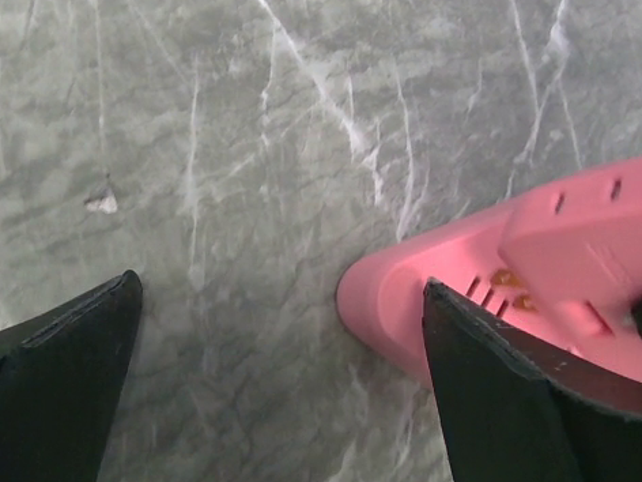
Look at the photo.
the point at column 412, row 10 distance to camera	9 inches
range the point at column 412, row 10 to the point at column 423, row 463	7 inches
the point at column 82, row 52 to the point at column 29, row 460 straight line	5 inches
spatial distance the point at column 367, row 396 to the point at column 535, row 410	4 inches
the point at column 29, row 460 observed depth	4 inches
